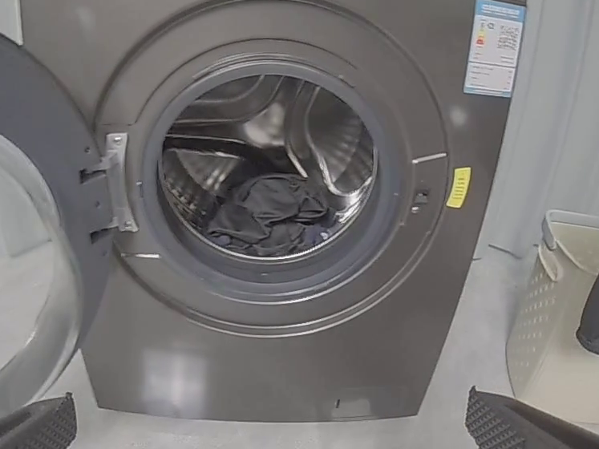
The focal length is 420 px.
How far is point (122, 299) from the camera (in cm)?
57.0
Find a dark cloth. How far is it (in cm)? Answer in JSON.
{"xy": [271, 216], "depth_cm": 67.6}
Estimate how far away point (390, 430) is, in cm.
68.3
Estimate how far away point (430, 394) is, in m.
0.76
